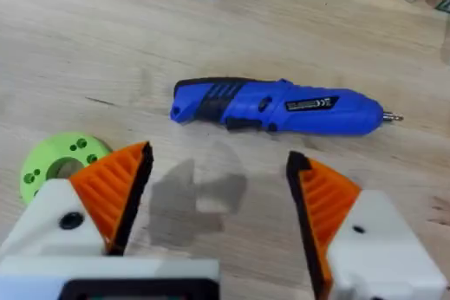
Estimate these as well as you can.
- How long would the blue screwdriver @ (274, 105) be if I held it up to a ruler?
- Approximately 7.8 in.
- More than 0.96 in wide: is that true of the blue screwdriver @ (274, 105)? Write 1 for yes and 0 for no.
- 1
